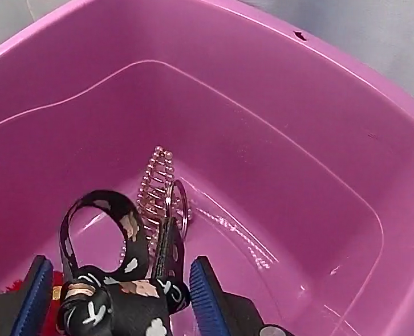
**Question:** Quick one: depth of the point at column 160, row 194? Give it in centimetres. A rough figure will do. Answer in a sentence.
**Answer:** From where the picture was taken, the point at column 160, row 194 is about 27 cm away.

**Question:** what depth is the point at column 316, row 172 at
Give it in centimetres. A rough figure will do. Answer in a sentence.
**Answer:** From where the picture was taken, the point at column 316, row 172 is about 20 cm away.

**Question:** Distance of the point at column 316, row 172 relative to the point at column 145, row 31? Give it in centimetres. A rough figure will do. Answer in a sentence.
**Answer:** Measured in 3D, the distance from the point at column 145, row 31 to the point at column 316, row 172 is 15 cm.

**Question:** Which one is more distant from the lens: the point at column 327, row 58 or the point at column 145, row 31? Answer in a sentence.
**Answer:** In this photo, of the point at column 327, row 58 and the point at column 145, row 31, the more distant one is the point at column 145, row 31.

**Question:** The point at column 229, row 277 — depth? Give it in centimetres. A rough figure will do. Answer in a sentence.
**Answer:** Looking through the camera, the point at column 229, row 277 is about 28 cm away.

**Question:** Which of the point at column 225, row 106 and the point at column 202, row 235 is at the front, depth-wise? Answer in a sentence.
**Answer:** Of the point at column 225, row 106 and the point at column 202, row 235, the one in front from the camera's view is the point at column 225, row 106.

